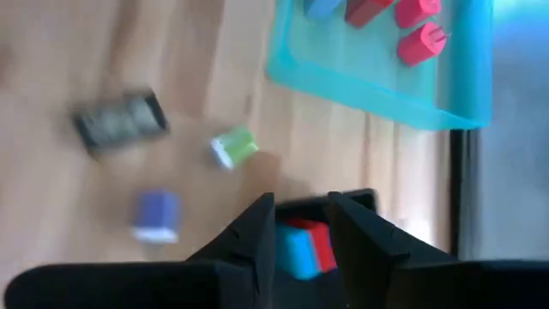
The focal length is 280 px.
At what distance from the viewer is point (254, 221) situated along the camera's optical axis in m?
0.078

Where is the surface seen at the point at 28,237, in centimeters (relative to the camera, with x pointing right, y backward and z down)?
(-18.3, -20.0, 6.0)

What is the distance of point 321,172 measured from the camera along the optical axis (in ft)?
0.971

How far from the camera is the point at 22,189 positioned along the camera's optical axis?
20.2 cm

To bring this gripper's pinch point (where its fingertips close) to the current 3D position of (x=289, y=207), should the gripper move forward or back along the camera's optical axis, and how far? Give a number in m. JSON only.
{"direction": "forward", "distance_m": 0.135}

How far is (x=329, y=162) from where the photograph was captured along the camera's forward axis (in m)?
0.302

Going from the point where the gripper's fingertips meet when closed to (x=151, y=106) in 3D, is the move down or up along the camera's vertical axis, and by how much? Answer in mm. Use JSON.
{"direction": "up", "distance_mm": 58}

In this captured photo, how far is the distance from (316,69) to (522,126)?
0.421m

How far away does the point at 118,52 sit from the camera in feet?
0.777

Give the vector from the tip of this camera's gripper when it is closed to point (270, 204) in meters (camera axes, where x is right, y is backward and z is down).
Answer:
(-0.014, 0.017, -0.002)

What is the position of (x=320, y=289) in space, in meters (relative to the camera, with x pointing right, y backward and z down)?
(0.040, -0.275, 0.134)

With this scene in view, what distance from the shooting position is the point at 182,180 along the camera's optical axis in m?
0.244

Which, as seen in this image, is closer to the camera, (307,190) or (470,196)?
(307,190)

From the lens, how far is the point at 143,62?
0.244 m

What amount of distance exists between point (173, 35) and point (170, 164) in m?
0.120

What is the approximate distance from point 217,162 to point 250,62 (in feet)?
0.353

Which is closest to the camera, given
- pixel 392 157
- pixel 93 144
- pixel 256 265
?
pixel 256 265

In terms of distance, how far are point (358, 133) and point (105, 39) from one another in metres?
0.263

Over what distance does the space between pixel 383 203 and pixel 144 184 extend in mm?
252

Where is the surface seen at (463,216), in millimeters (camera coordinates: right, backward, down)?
(234, -352, 79)

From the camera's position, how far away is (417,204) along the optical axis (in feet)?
1.114

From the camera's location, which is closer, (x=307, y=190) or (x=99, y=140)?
(x=99, y=140)

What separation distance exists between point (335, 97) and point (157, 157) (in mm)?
188

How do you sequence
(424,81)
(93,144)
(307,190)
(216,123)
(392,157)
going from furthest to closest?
(424,81) > (392,157) > (307,190) > (216,123) > (93,144)

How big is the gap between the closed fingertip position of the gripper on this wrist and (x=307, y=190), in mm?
180

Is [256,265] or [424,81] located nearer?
[256,265]

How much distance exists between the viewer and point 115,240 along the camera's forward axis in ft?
0.721
